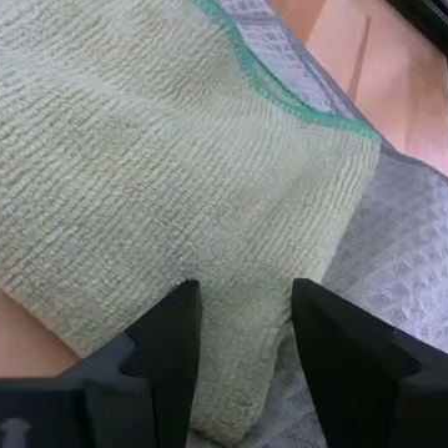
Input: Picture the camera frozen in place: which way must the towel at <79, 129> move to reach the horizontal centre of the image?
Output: right
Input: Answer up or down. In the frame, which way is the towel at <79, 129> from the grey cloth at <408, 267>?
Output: up
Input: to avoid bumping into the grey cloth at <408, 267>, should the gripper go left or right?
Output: left
